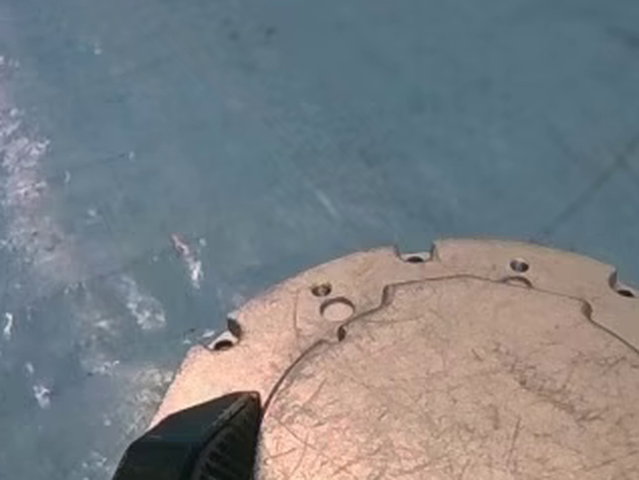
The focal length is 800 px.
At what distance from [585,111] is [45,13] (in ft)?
0.551

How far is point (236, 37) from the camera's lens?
249 mm

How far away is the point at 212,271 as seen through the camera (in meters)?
0.182

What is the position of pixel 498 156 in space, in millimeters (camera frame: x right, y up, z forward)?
(46, 21, 205)

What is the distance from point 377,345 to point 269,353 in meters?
0.018

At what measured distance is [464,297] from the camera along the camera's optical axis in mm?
114

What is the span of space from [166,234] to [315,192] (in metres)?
0.037

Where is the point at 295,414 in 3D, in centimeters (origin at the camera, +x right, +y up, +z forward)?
(-0.3, -2.2, 10.1)

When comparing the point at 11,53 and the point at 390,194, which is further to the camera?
the point at 11,53

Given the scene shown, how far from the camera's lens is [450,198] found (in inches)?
7.66

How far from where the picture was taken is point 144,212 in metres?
0.197

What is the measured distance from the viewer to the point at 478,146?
20.8 cm

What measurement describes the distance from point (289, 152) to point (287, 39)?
0.052 m

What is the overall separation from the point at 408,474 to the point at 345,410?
0.013 meters

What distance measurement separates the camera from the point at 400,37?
0.805 feet

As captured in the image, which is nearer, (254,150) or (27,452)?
(27,452)

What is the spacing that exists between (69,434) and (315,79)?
124mm

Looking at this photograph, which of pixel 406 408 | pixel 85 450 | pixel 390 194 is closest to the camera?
pixel 406 408

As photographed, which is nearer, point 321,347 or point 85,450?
point 321,347

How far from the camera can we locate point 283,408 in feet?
0.334

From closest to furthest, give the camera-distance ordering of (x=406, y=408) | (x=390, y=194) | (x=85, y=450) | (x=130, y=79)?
(x=406, y=408), (x=85, y=450), (x=390, y=194), (x=130, y=79)

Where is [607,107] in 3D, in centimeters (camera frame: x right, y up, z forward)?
(7.9, 3.6, 21.7)

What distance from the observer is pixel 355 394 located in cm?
10.2
